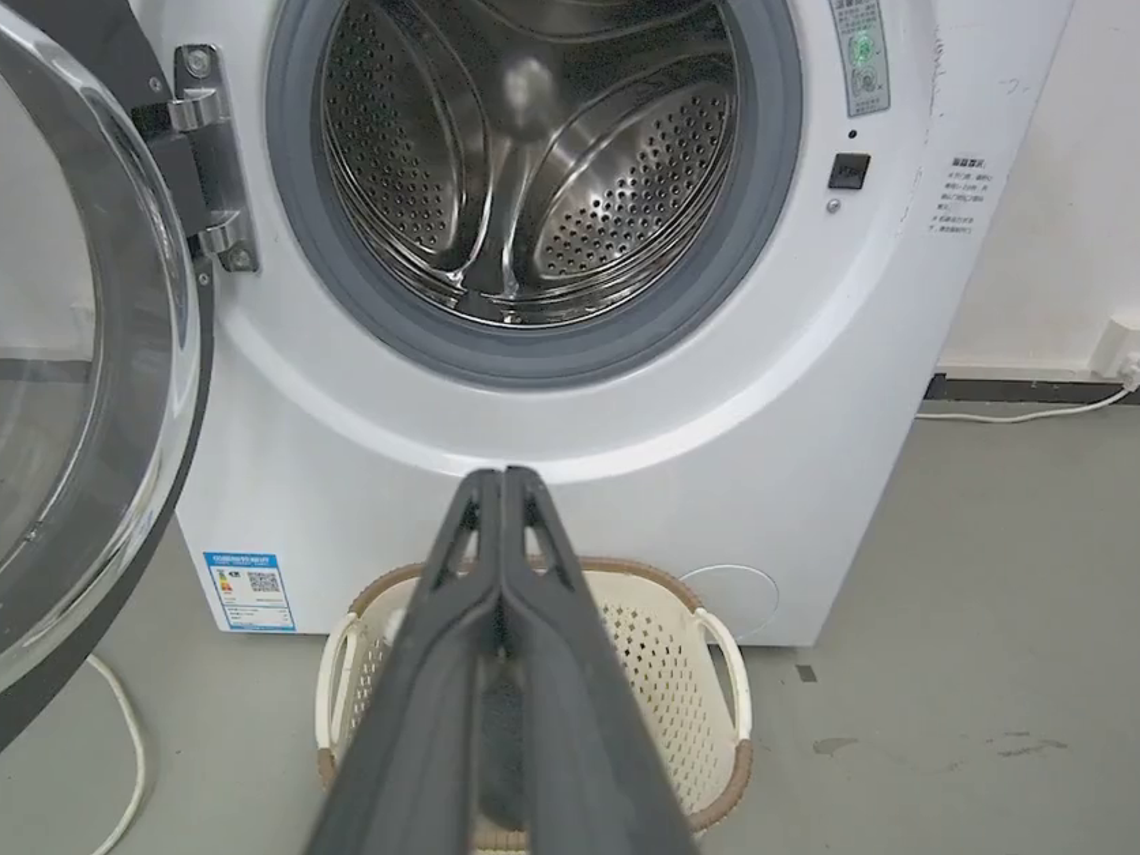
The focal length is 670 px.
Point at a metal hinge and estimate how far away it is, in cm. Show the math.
Pixel: (200, 116)
Edge pixels: (188, 46), (227, 270)
Span in pixels = sqrt((227 - 188)^2 + (270 - 46)^2) = 227 px
Real span: about 13.8 cm
Distance from the camera = focal length * real span / span in pixels = 670 * 13.8 / 227 = 40.7 cm
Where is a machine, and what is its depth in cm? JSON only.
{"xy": [218, 252], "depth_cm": 43.1}
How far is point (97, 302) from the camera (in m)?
0.33
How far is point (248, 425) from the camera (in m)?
0.52
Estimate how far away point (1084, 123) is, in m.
0.86
